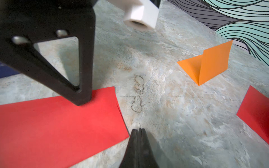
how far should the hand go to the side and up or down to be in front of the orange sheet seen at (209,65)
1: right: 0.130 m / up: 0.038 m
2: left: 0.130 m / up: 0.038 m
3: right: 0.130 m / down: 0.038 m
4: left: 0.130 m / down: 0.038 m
1: right: 0.130 m / up: 0.038 m
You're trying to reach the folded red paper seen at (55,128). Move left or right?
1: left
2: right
1: left
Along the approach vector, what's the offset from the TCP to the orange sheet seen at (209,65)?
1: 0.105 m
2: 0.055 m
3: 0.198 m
1: 0.105 m
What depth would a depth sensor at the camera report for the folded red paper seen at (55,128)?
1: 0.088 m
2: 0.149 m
1: 0.088 m
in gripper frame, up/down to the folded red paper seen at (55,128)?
up: 0.014 m
